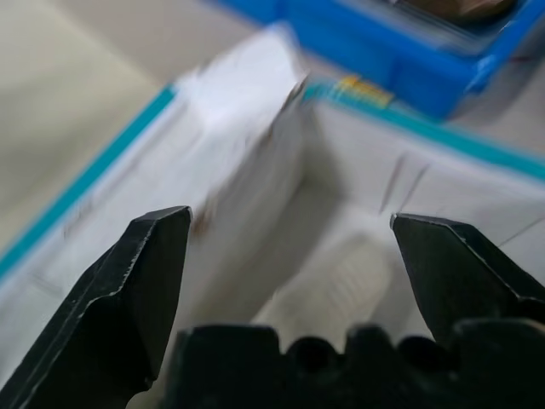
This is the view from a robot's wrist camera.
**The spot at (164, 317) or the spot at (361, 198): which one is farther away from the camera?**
spot at (361, 198)

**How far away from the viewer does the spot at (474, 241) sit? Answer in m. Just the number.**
0.070

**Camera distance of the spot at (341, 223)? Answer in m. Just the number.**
0.207

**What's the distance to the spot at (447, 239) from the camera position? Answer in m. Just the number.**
0.075

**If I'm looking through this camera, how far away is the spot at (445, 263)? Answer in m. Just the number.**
0.075

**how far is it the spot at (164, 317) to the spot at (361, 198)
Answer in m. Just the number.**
0.161

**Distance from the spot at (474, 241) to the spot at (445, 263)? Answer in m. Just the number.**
0.008

